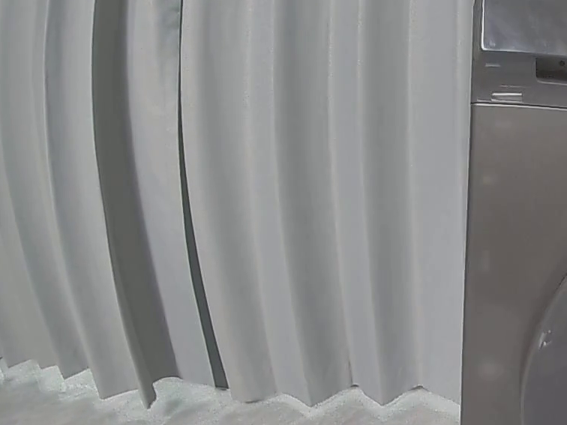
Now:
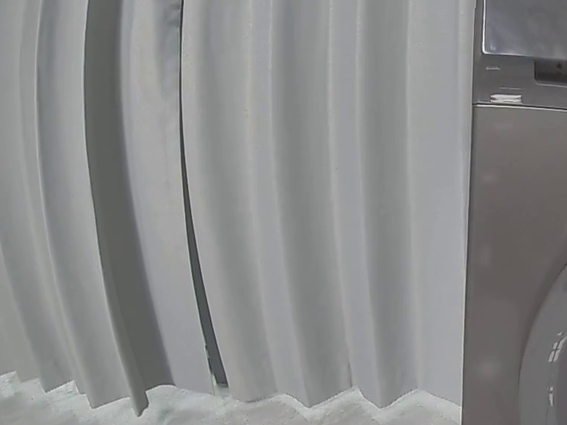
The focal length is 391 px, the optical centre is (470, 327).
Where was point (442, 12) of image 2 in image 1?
[444, 13]
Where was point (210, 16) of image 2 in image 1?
[210, 17]
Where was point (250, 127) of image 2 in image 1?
[250, 128]
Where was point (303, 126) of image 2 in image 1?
[303, 128]
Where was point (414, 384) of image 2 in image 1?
[415, 381]
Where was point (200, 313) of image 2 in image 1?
[199, 316]
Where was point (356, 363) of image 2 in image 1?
[357, 362]
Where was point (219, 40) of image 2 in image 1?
[219, 41]
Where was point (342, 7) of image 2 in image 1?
[343, 8]
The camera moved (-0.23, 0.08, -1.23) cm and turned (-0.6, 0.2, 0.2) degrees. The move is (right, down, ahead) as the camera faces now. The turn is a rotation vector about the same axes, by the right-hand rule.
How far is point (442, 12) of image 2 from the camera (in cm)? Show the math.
Same point in image 1: (444, 13)
Lens distortion: too large to triangulate
Depth by eye ≈ 68.2 cm
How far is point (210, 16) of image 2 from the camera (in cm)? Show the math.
Same point in image 1: (210, 17)
Lens distortion: too large to triangulate
Depth by eye ≈ 64.8 cm
